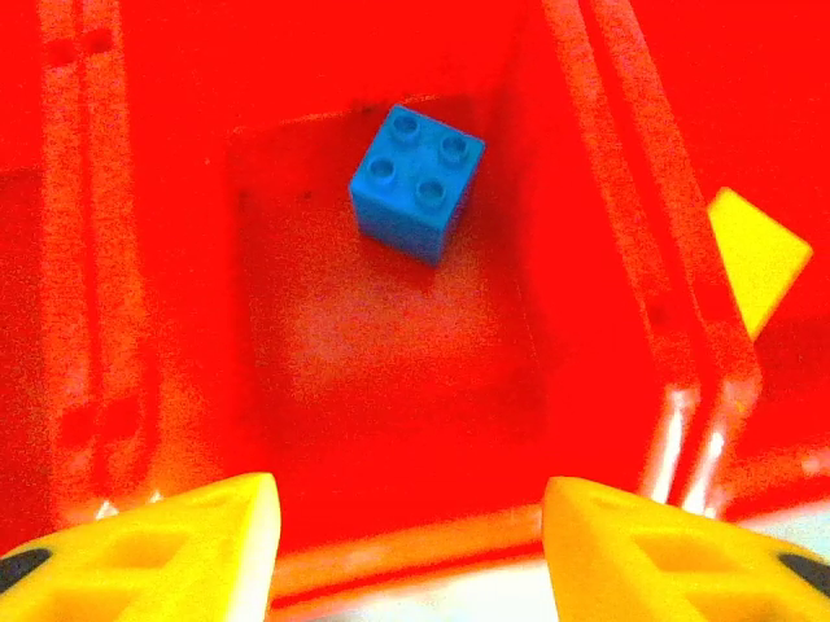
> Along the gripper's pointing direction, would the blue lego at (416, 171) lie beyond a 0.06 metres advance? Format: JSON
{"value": true}
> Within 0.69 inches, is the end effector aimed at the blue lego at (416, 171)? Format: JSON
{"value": false}
